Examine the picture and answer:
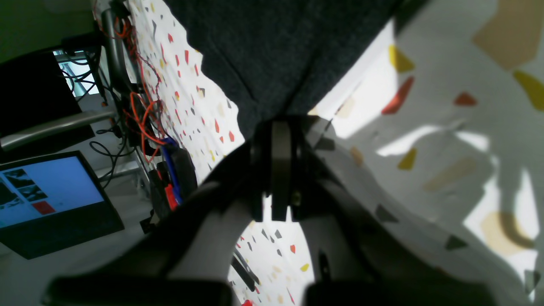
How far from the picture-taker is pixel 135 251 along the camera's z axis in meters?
0.054
